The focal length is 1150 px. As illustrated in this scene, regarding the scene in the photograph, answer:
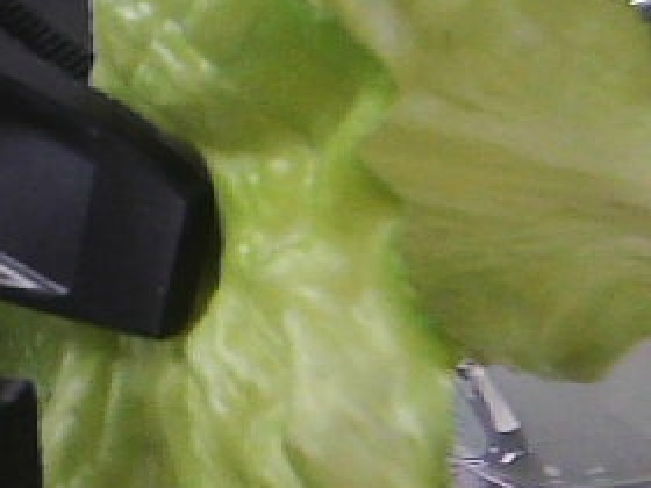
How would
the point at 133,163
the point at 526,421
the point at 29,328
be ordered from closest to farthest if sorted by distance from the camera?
the point at 133,163 → the point at 29,328 → the point at 526,421

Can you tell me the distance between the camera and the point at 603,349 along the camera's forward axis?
0.128m

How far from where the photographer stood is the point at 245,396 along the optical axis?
12.9 centimetres

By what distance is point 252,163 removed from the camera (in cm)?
13.4

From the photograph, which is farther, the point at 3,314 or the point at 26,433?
the point at 3,314

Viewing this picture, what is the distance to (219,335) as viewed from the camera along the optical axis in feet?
0.443

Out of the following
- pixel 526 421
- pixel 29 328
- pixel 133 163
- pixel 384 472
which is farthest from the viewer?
pixel 526 421

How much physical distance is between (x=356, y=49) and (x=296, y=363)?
1.32 inches

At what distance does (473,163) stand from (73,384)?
2.67 inches

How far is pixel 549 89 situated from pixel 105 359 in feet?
0.230

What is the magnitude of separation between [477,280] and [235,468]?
34 mm

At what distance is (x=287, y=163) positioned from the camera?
129 mm

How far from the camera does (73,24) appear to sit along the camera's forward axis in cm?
17.3

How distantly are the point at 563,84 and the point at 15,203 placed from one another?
7.1 cm

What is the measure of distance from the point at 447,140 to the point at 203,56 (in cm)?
2.9

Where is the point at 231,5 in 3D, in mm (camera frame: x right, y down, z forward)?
(-10, -26, 124)

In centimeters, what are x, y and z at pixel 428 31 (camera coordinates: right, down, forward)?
(1.1, -2.3, 12.2)

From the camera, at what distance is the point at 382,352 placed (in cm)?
11.4

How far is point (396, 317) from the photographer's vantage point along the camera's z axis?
0.381ft

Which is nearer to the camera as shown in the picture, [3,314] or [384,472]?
[384,472]

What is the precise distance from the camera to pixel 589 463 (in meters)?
0.434

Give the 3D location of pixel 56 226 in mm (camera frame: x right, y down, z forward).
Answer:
(-33, -2, 146)

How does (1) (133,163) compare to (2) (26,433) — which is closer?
(2) (26,433)
